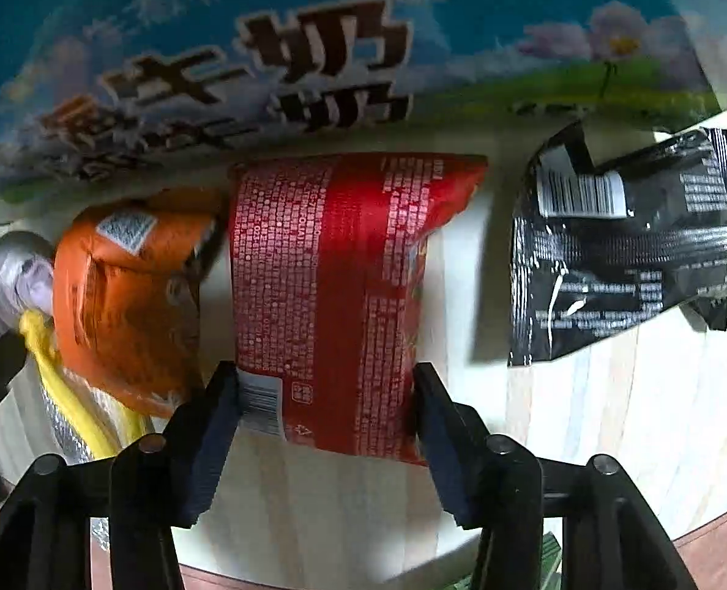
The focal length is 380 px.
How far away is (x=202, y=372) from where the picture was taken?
0.123m

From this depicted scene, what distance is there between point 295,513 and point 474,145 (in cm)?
14.4

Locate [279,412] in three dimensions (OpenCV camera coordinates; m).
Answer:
(-0.024, 0.034, 0.104)

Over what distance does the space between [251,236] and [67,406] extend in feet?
0.384

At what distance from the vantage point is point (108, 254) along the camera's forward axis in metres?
0.100

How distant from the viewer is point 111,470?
0.193 feet

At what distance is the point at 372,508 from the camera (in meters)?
0.122

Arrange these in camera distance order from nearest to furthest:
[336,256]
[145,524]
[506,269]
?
[145,524] → [336,256] → [506,269]

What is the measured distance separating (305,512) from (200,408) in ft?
0.224

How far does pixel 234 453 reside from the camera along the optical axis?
0.125 meters

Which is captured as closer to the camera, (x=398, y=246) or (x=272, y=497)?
(x=398, y=246)

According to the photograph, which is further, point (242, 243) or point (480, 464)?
point (242, 243)

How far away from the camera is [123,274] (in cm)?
10.3

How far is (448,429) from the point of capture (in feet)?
0.272

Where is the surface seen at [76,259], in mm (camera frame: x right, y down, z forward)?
(-94, -10, 98)

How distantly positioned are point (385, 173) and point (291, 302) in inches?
1.58

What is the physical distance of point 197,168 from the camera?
0.113 meters
